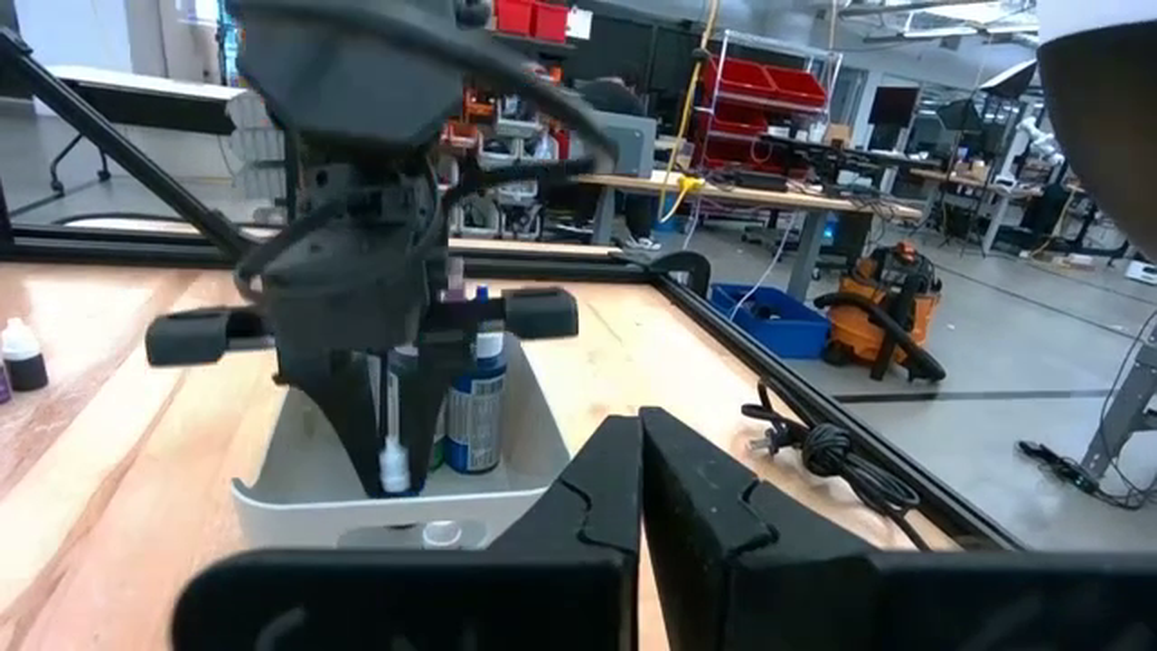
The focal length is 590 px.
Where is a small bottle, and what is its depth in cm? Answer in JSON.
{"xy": [18, 337], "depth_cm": 37.7}
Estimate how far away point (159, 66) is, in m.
3.844
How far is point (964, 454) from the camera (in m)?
2.124
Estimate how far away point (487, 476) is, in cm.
36.6
